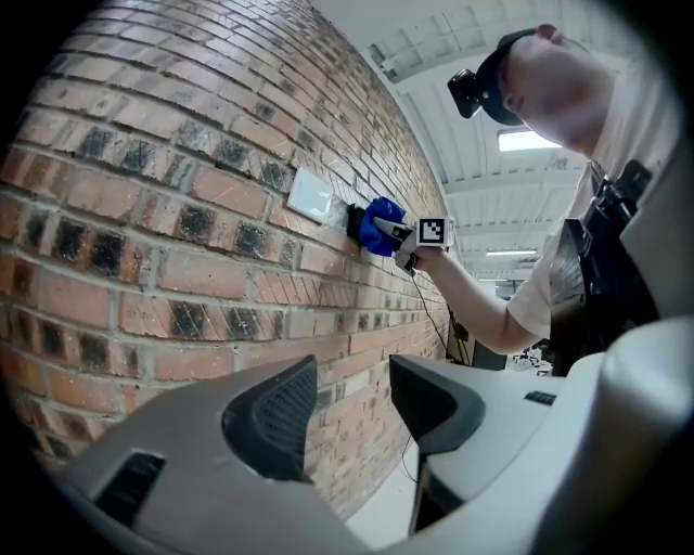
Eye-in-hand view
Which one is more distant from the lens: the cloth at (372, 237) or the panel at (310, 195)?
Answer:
The cloth
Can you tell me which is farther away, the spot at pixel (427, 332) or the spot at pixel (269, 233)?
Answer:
The spot at pixel (427, 332)
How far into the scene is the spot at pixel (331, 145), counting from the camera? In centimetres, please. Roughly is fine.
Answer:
34 cm
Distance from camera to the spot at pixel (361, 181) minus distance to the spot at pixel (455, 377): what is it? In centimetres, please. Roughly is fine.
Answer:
36 cm
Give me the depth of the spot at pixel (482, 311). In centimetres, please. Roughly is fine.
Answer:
30 cm
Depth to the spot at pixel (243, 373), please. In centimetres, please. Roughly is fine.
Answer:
7 cm
